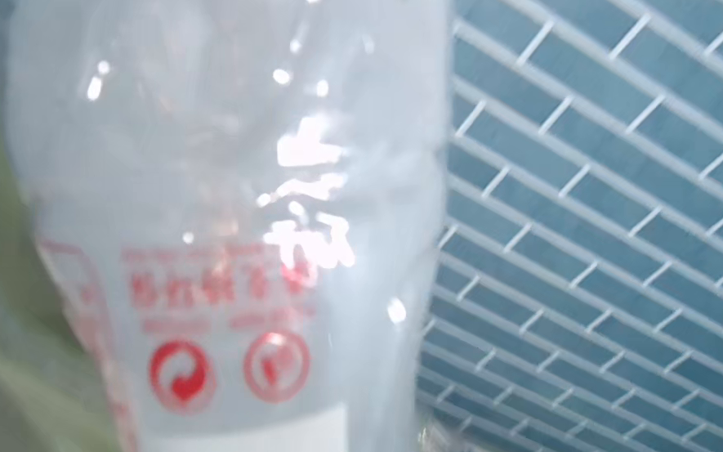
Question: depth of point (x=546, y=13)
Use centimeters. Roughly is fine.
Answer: 47 cm

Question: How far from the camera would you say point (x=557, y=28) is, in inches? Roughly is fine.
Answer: 19 in

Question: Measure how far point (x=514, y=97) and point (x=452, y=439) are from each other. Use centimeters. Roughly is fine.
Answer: 47 cm

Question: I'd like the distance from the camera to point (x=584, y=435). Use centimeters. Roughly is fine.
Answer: 83 cm

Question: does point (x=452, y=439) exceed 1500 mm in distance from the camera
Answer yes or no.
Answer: No

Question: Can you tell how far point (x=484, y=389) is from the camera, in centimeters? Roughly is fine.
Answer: 77 cm

